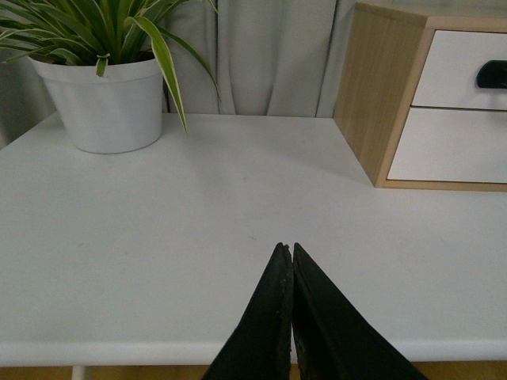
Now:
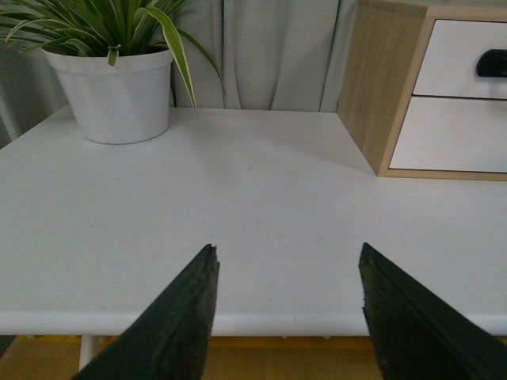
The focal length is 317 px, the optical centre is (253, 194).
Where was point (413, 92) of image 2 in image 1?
[411, 103]
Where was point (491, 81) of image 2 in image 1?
[491, 92]
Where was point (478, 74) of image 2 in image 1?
[478, 85]
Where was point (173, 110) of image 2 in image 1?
[167, 116]
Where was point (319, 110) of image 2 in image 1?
[316, 115]
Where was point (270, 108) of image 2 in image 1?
[266, 113]
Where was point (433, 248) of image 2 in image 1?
[433, 265]
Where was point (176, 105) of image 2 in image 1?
[169, 111]
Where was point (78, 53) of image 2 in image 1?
[65, 62]
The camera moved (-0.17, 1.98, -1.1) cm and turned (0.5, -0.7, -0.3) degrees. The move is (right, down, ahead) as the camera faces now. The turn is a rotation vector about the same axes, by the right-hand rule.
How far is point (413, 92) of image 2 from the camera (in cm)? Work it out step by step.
In image 1: (411, 103)
Lens distortion: small
With the camera's turn undone = (411, 103) rotated by (-0.5, 0.7, 0.3) degrees = (416, 106)
Disparity in y = 106 - 92 = 14 px
Pixels from centre = 106 - 194 = -88 px
Depth = (focal length * move down - pixels from centre * move ahead) / disparity = (317 * 1.98 - (-88) * (-1.1)) / 14 = (627.66 - 96.8) / 14 = 530.86 / 14 = 37.9 cm
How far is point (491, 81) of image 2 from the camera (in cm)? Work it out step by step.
In image 1: (491, 92)
Lens distortion: small
With the camera's turn undone = (491, 92) rotated by (-0.5, 0.7, 0.3) degrees = (497, 95)
Disparity in y = 95 - 81 = 14 px
Pixels from centre = 95 - 194 = -99 px
Depth = (focal length * move down - pixels from centre * move ahead) / disparity = (317 * 1.98 - (-99) * (-1.1)) / 14 = (627.66 - 108.9) / 14 = 518.76 / 14 = 37.1 cm
